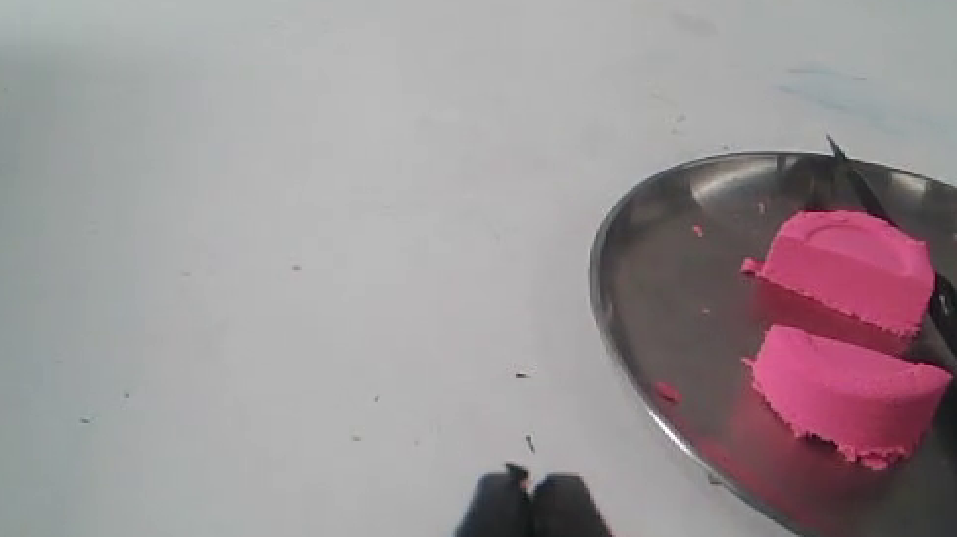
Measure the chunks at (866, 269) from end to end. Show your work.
Physical span ≈ 6.6 cm
Edge pixels: (779, 231), (930, 297)
Span in the image = √((930 − 779)² + (297 − 231)²) = 165 px
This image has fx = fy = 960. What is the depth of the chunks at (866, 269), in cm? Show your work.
Depth = focal length × physical span ÷ span in the image = 960 × 6.6 ÷ 165 = 38.4 cm
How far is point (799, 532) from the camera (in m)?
0.31
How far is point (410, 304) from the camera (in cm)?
38.0
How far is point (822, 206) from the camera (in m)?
0.48
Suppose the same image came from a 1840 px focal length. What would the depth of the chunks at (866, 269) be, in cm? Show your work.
Depth = focal length × physical span ÷ span in the image = 1840 × 6.6 ÷ 165 = 73.6 cm
